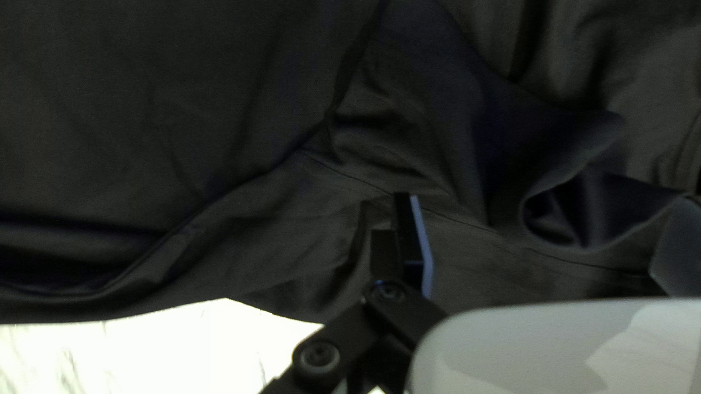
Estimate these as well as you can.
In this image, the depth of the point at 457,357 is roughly 2.7 inches.
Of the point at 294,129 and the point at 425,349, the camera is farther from the point at 294,129.
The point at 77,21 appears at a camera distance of 11.2 inches.
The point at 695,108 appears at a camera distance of 8.8 inches.
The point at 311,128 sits 10.6 inches from the camera.
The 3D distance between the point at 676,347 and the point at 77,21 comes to 13.5 inches.
